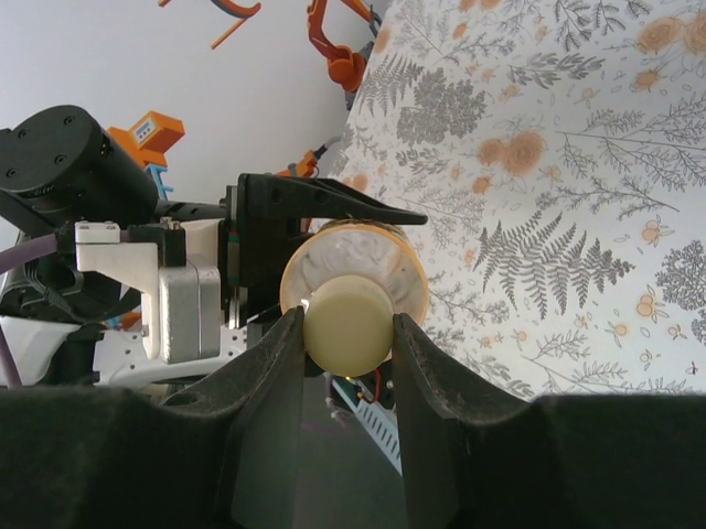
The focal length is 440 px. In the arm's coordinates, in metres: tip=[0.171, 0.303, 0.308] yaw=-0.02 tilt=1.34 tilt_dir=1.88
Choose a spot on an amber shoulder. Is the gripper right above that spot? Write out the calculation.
Amber shoulder: at (331, 248)
Going straight down, the gripper lands at: (674, 361)
Offset right in the picture ≈ -0.017 m
Offset up in the picture ≈ 0.031 m
Picture right, in the arm's axes = (cos(yaw), sin(yaw)) = (cos(-0.02), sin(-0.02)) = (1.000, -0.020)
Picture up, in the arm's axes = (-sin(yaw), cos(yaw)) = (0.020, 1.000)
Move = offset right × picture right + offset up × picture up = -0.017 × (1.000, -0.020) + 0.031 × (0.020, 1.000) = (-0.016, 0.031) m
Goal = tip + move = (0.171, 0.303) + (-0.016, 0.031) = (0.155, 0.334) m
Distance to move = √((-0.016)² + 0.031²) = 0.035 m
Lined up (within 0.02 m)? 0.035 ≥ 0.02, so no
